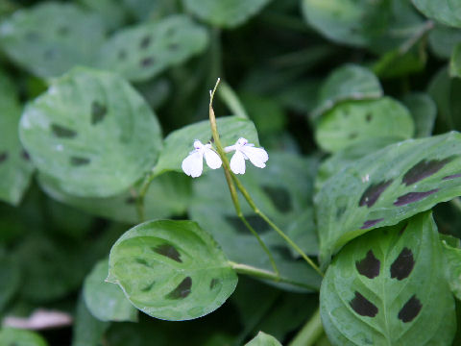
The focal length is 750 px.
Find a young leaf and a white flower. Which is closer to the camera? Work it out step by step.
Young leaf: pixel (91, 134), depth: about 44.9 cm
White flower: pixel (246, 155), depth: about 34.1 cm
Depths: 34.1 < 44.9
Closer: white flower
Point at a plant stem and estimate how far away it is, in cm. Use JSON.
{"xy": [230, 180], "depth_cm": 35.4}
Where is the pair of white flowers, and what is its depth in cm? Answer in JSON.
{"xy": [215, 160], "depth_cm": 33.2}
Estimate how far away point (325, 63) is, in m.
0.627
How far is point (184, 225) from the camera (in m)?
0.372
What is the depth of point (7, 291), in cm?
52.7
